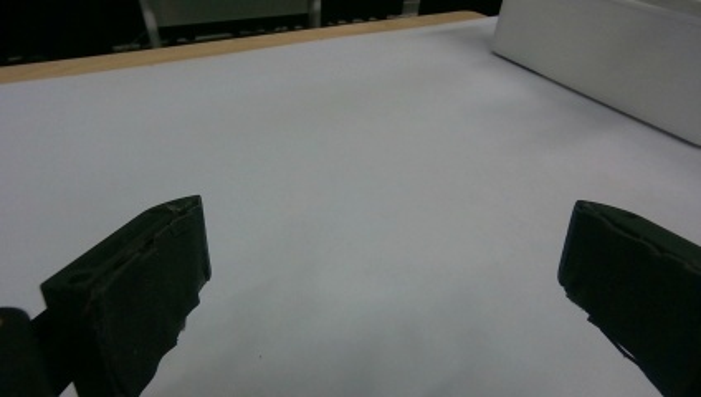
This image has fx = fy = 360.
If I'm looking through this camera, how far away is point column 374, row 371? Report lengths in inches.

6.1

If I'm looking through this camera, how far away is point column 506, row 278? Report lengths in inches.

7.8

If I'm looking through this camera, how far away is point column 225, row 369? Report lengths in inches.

5.9

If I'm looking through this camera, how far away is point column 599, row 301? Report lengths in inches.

3.0

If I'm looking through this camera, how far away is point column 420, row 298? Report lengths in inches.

7.2

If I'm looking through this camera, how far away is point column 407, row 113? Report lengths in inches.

13.0

